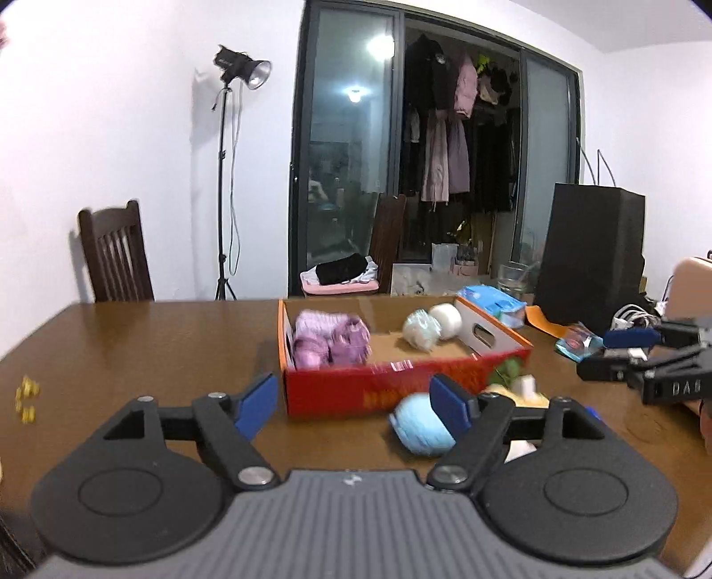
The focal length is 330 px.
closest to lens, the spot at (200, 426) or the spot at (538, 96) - The spot at (200, 426)
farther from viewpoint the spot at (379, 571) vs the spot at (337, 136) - The spot at (337, 136)
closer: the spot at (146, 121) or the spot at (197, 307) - The spot at (197, 307)
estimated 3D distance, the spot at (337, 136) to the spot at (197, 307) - 164 cm
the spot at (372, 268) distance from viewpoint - 183 cm
